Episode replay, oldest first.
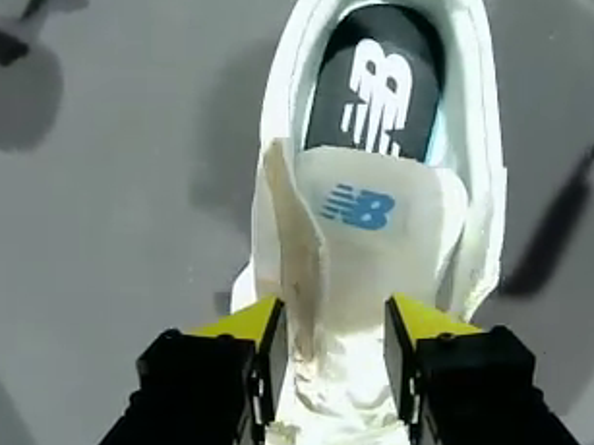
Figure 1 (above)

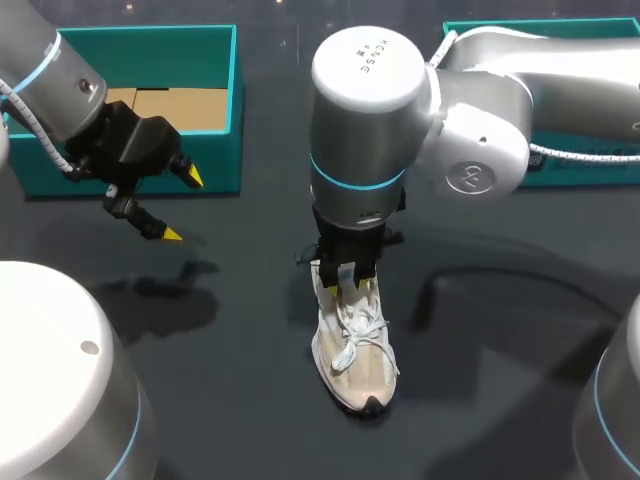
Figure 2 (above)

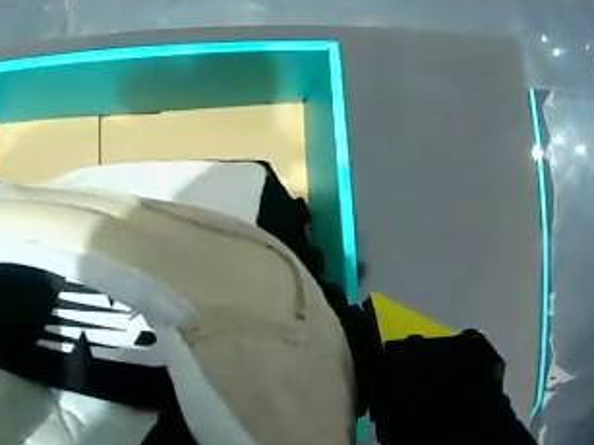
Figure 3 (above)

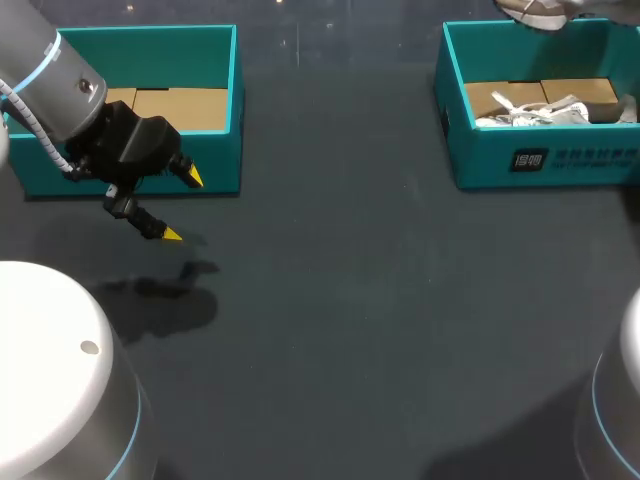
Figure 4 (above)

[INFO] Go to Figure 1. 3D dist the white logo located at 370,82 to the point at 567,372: 23.1 cm
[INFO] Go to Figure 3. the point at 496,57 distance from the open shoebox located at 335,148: 31.0 cm
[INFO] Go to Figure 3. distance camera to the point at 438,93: 42.4 cm
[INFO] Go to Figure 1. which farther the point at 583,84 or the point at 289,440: the point at 583,84
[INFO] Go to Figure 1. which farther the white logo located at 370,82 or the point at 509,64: the point at 509,64
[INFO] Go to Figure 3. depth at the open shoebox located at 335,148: 27.1 cm
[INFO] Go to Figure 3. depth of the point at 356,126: 41.5 cm
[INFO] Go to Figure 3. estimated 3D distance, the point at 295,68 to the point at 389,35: 18.1 cm
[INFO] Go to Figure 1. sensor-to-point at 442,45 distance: 15.9 cm
